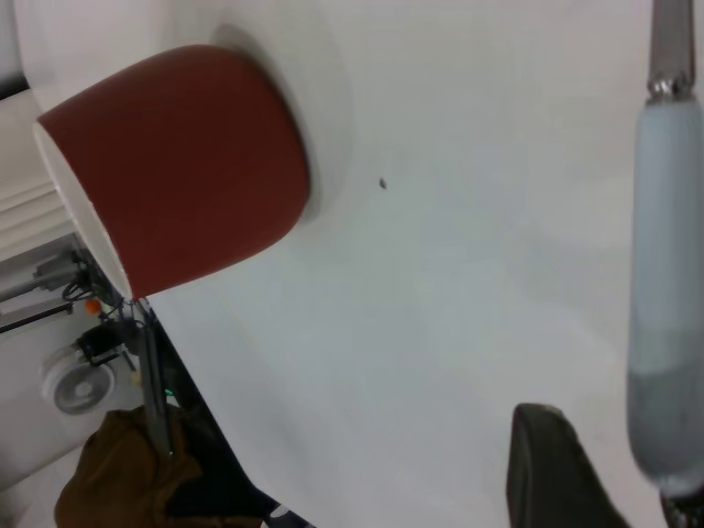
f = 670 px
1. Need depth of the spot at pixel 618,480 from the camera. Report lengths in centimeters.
It's 21.4 cm away.
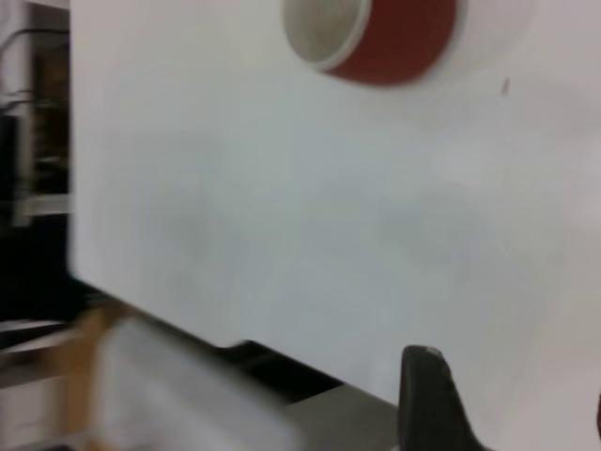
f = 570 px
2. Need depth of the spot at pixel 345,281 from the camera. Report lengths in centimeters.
It's 47.8 cm away.
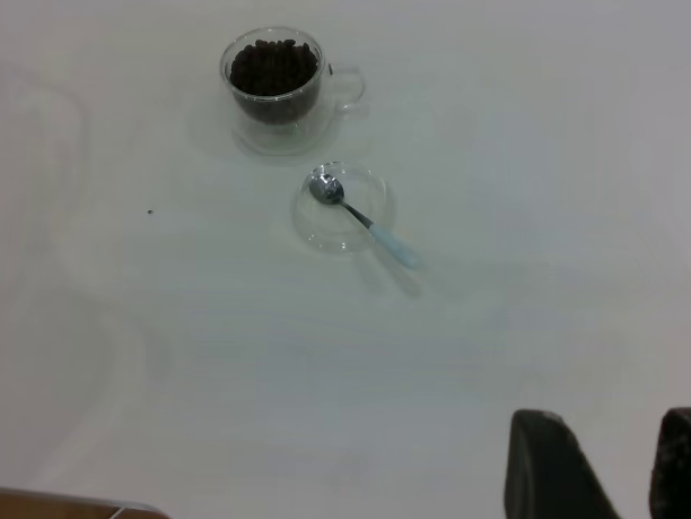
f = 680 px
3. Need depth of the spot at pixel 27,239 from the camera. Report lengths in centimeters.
It's 56.8 cm away.
